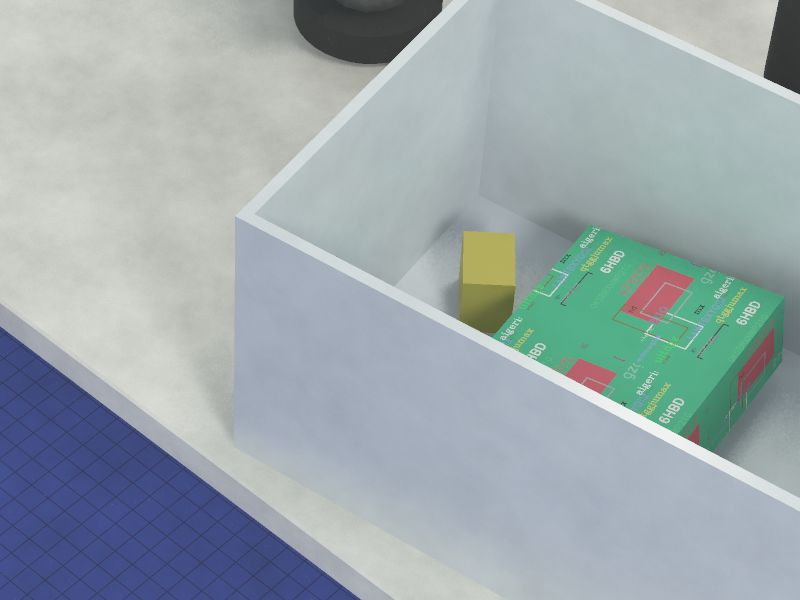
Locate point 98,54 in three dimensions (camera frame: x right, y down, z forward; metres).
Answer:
(-0.228, -0.186, 2.011)

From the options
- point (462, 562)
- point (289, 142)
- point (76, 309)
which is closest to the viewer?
point (462, 562)

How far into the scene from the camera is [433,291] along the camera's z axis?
6.103 feet

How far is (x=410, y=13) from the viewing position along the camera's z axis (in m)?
2.01

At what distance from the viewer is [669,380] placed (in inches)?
67.48

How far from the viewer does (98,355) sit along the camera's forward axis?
1.81 metres

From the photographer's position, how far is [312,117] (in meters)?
1.98

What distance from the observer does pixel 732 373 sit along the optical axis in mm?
1727

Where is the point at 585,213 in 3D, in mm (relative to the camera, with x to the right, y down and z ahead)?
(131, -61, 1872)

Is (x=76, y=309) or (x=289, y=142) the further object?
(x=289, y=142)

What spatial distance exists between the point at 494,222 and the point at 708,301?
0.677 ft

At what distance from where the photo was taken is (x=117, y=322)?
1830 millimetres

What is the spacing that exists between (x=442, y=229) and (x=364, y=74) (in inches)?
6.99

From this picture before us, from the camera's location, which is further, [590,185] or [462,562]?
[590,185]

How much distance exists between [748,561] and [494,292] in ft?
1.15

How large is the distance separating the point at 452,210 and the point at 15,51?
369mm

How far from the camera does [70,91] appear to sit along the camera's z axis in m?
1.98

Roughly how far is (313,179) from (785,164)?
1.032 ft

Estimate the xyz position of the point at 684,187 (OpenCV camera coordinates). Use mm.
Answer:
(193, -76, 1798)

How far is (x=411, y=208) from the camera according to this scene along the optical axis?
5.978ft

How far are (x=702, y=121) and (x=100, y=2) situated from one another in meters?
0.54

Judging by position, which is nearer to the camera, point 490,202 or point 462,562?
point 462,562

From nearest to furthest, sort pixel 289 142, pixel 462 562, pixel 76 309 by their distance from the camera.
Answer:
pixel 462 562 < pixel 76 309 < pixel 289 142
